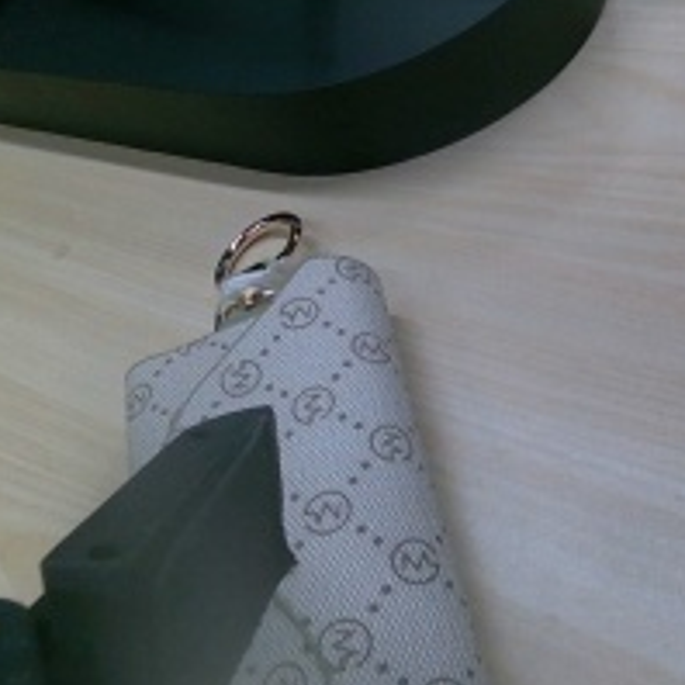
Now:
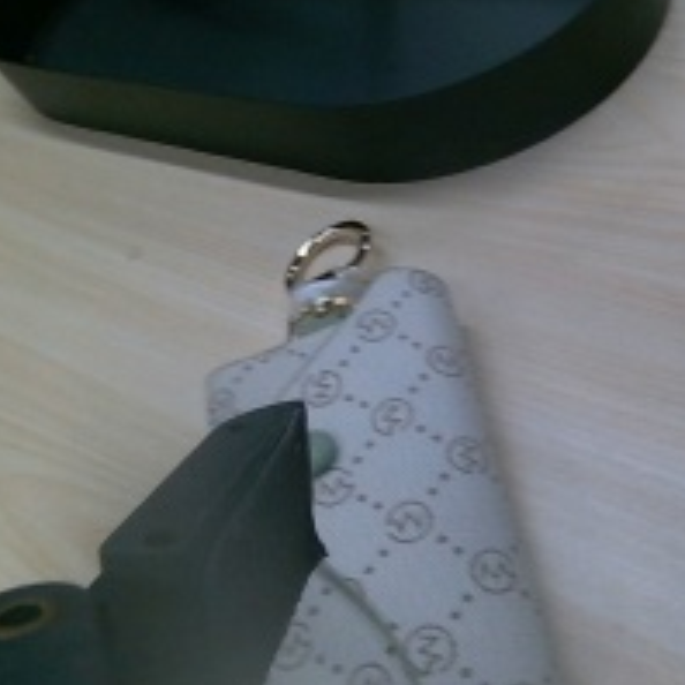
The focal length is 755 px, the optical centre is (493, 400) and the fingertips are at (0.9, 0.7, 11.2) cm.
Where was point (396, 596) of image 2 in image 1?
[310, 590]
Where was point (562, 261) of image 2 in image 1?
[496, 248]
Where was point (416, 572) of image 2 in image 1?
[333, 564]
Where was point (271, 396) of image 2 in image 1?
[190, 388]
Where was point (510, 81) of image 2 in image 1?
[444, 66]
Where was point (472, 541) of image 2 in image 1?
[392, 530]
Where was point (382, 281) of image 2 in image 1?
[307, 268]
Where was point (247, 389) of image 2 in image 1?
[166, 382]
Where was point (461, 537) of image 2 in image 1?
[382, 527]
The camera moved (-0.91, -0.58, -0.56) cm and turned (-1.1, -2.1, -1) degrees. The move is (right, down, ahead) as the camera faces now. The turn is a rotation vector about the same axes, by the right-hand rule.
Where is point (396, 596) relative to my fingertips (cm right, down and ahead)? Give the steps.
Same point in image 1: (310, 590)
Lens distortion: small
Without the rotation = (310, 590) rotated by (1.1, 2.1, 1) degrees = (337, 570)
Shift in x = 337 - 396 = -59 px
Pixels from centre = 337 - 493 = -156 px
Depth = (focal length * move right - pixels from centre * move ahead) / shift = (755 * (-0.91) - (-156) * (-0.56)) / (-59) = (-687.05 - 87.36) / (-59) = -774.41 / (-59) = 13.1 cm
Right of the camera = (x - centre x) * depth / focal length = (396 - 493) * 13.1 / 755 = -1.7 cm
Down from the camera = (y - centre y) * depth / focal length = (596 - 400) * 13.1 / 755 = 3.4 cm
Offset = (right, down, depth) - fingertips = (-1.7, 3.4, 13.1) - (0.9, 0.7, 11.2) = (-2.6, 2.7, 1.9) cm
Would the fingertips close on that exact spot? no
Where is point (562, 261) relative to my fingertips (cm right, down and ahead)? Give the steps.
Same point in image 1: (496, 248)
Lens distortion: small
Without the rotation = (496, 248) rotated by (1.1, 2.1, 1) degrees = (527, 233)
Shift in x = 527 - 562 = -35 px
Pixels from centre = 527 - 493 = 34 px
Depth = (focal length * move right - pixels from centre * move ahead) / shift = (755 * (-0.91) - 34 * (-0.56)) / (-35) = (-687.05 - (-19.04)) / (-35) = -668.01 / (-35) = 19.1 cm
Right of the camera = (x - centre x) * depth / focal length = (562 - 493) * 19.1 / 755 = 1.7 cm
Down from the camera = (y - centre y) * depth / focal length = (261 - 400) * 19.1 / 755 = -3.5 cm
Offset = (right, down, depth) - fingertips = (1.7, -3.5, 19.1) - (0.9, 0.7, 11.2) = (0.8, -4.2, 7.9) cm
Would the fingertips close on that exact spot? no
